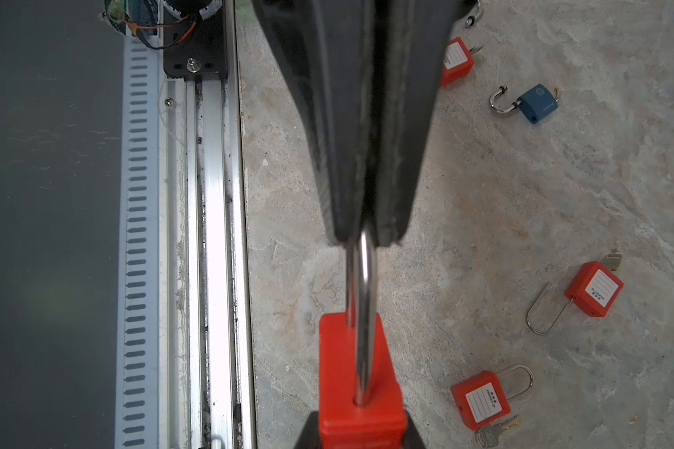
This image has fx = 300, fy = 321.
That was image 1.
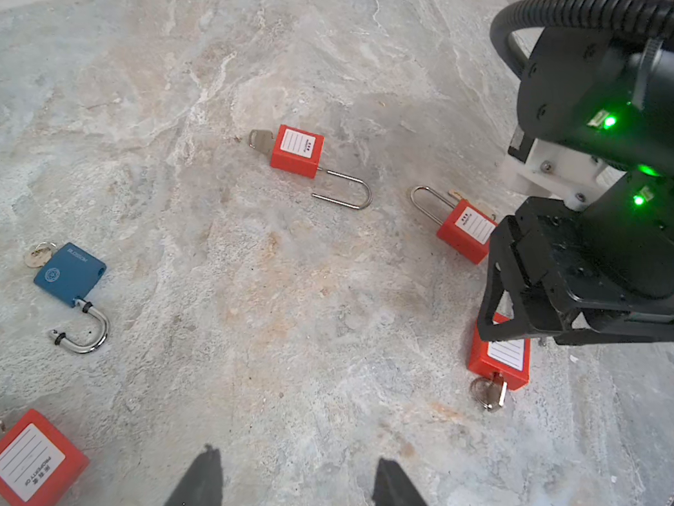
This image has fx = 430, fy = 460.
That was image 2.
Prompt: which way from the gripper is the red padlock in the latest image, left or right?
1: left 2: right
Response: 2

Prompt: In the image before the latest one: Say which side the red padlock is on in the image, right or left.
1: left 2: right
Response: 2

